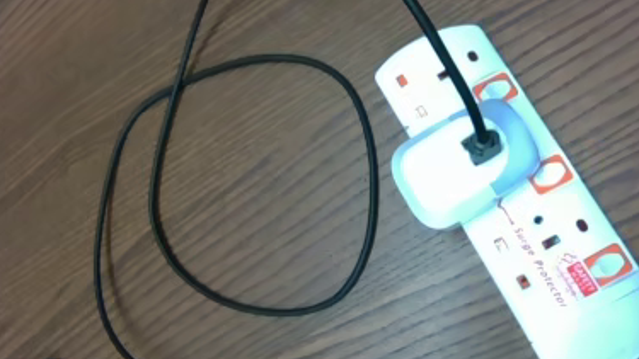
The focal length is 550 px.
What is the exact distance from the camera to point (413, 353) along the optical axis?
0.323 m

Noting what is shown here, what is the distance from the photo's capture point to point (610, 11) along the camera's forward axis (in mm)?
311

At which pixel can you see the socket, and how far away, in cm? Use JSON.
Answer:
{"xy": [563, 269], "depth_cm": 27.6}

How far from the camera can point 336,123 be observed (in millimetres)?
362

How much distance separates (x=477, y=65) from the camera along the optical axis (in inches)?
12.18

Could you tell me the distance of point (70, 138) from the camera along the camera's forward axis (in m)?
0.443

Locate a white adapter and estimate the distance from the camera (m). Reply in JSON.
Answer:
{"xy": [443, 177], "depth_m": 0.275}

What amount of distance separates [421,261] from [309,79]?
14.1cm

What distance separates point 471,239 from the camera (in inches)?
11.66

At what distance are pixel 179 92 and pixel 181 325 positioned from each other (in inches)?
6.61

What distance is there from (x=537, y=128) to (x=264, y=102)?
0.178 m

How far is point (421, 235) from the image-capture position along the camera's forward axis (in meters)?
0.331

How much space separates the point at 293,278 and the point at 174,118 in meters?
0.149

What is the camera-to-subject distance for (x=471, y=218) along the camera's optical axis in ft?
0.921

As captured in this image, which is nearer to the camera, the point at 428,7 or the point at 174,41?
the point at 428,7

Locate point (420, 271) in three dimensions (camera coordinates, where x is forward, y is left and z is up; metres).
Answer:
(0.329, -0.061, -0.056)

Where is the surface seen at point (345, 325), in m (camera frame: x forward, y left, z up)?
(0.341, -0.016, -0.092)

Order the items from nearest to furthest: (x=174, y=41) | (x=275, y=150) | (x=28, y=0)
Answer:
(x=275, y=150) → (x=174, y=41) → (x=28, y=0)

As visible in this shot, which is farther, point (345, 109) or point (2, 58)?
point (2, 58)
